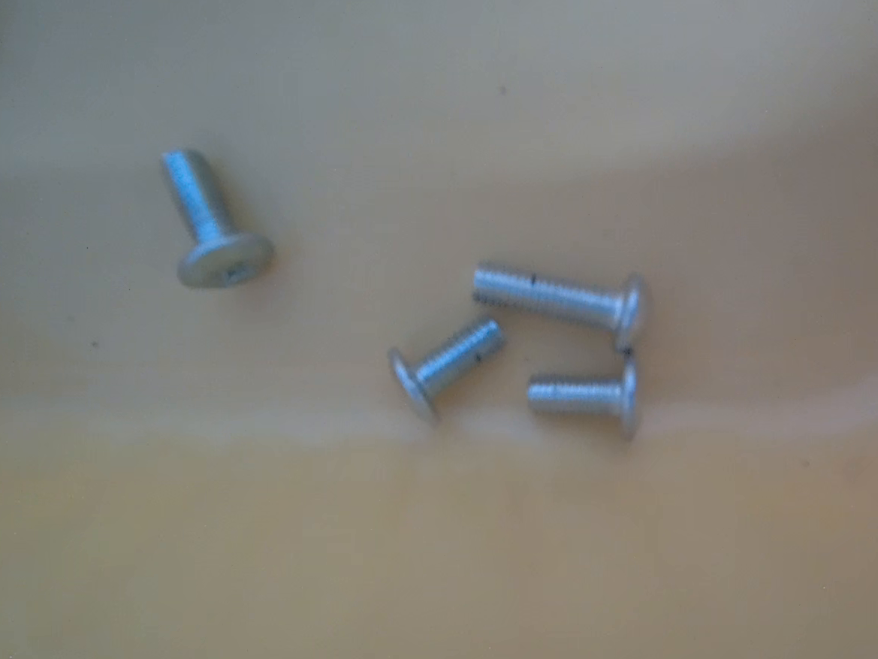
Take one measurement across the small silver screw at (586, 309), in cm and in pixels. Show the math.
Actual size ≈ 2.3 cm
Edges: (477, 301), (647, 314)
Size in pixels = √((647 - 477)² + (314 - 301)²) = 170 px
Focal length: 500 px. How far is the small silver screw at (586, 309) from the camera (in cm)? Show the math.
Depth = focal length · actual size / size in pixels = 500 · 2.3 / 170 = 6.8 cm
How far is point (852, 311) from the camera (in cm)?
6.9
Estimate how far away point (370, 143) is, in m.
0.07
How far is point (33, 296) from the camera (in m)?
0.07
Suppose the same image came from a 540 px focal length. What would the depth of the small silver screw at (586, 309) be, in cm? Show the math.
Depth = focal length · actual size / size in pixels = 540 · 2.3 / 170 = 7.3 cm
